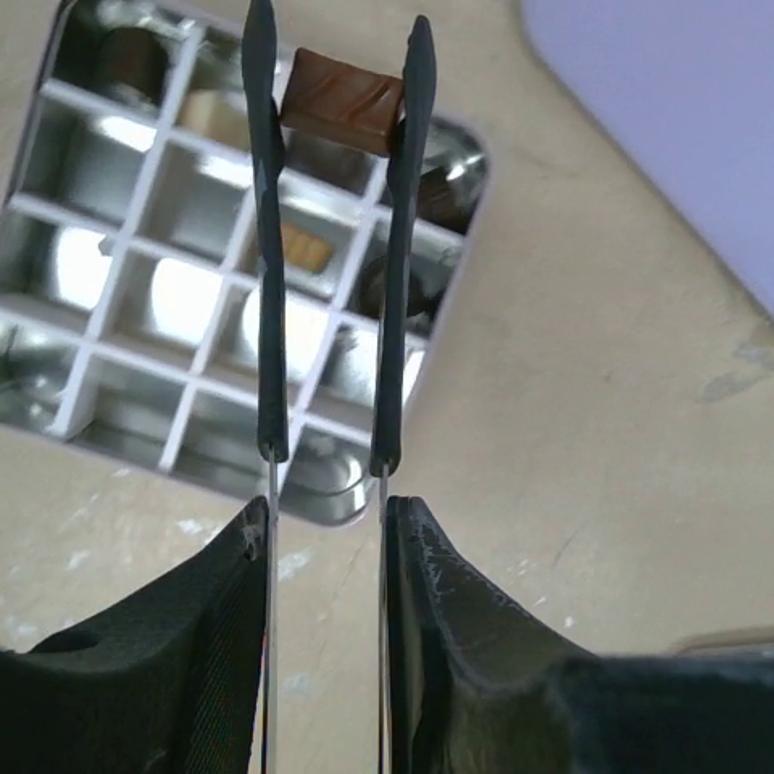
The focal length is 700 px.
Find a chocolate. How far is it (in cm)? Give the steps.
Position in the image: (339, 105)
Edges: (287, 85), (398, 120)
Span in pixels = sqrt((398 - 287)^2 + (120 - 85)^2) = 116 px
Physical span ≈ 2.6 cm
Depth = focal length * physical span / span in pixels = 700 * 2.6 / 116 = 15.7 cm
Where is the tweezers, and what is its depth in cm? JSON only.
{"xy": [387, 423], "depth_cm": 14.9}
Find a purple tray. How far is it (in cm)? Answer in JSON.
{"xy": [757, 95], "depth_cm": 33.8}
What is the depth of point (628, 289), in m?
0.35
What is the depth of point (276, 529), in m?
0.36
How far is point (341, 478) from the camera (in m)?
0.35
